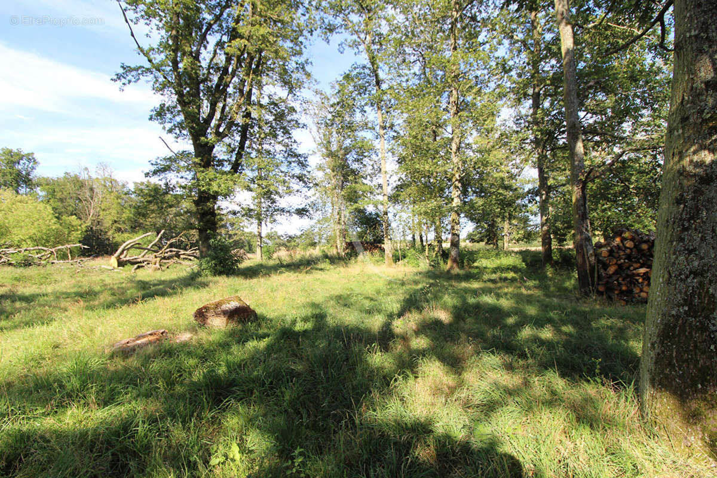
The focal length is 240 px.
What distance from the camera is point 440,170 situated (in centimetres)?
1148

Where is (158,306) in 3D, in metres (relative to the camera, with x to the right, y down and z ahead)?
(-4.74, 1.61, 5.73)

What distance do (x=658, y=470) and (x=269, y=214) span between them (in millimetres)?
14291

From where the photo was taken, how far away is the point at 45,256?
46.9 ft

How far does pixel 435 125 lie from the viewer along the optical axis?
462 inches

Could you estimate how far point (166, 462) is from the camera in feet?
6.34

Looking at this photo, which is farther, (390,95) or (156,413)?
(390,95)

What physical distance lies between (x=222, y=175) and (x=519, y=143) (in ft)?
43.4

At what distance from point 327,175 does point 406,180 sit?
9.89 m

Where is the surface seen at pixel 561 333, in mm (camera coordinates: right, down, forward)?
(3524, 1645, 4199)

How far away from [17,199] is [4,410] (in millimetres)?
32569

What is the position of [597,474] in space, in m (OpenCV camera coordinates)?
(1.74, 1.71, 1.76)

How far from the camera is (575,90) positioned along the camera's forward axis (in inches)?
258

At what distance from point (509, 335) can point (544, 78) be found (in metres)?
11.0

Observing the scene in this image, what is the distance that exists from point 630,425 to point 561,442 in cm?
70

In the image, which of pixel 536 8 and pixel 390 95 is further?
pixel 390 95

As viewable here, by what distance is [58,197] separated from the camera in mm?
35312

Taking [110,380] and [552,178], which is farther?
[552,178]

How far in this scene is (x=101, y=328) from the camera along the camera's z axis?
431 cm

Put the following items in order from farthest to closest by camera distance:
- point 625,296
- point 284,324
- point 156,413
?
point 625,296 > point 284,324 > point 156,413

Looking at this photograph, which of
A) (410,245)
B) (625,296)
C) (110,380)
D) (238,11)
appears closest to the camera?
(110,380)

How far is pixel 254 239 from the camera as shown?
84.9ft

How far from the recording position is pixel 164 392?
2.66 meters
